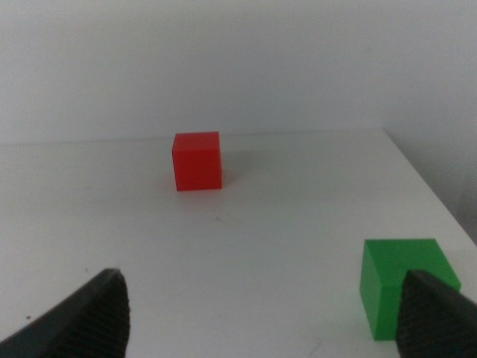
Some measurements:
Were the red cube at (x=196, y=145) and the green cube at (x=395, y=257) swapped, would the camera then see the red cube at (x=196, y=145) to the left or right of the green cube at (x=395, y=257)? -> right
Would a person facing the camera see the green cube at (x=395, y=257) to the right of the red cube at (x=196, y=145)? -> no
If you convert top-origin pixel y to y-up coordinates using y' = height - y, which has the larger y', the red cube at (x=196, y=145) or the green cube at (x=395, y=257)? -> the red cube
